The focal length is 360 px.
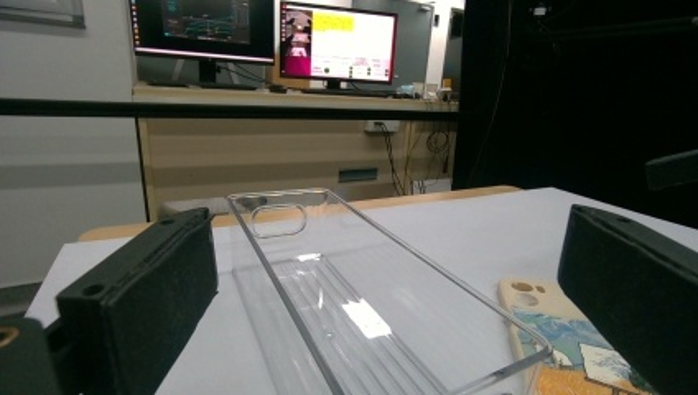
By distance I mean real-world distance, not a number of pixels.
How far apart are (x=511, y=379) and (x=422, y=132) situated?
1.774 meters

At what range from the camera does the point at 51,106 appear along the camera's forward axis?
88.4 cm

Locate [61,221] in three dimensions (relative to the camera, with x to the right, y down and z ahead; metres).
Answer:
(-0.980, 0.082, 1.203)

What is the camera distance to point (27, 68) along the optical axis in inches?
41.34

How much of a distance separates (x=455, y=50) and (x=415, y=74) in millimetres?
375

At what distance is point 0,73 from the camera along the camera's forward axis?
102.8cm

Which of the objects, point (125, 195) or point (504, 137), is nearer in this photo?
point (125, 195)

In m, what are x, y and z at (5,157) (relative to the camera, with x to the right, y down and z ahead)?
(-1.063, -0.124, 1.096)

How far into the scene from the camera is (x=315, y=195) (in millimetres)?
340

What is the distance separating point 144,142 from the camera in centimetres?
128.7

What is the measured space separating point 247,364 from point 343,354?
0.063 metres

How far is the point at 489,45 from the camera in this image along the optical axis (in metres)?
1.462

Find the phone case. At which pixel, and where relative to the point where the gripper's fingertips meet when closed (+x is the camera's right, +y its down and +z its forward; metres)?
[568, 346], offset (0.146, 0.099, 0.139)

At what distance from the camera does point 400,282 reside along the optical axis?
0.252 m

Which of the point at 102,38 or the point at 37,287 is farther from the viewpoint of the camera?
the point at 37,287

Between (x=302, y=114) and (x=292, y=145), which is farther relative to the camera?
(x=292, y=145)

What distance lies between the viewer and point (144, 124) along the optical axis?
127.3 cm

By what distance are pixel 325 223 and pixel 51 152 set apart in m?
1.251
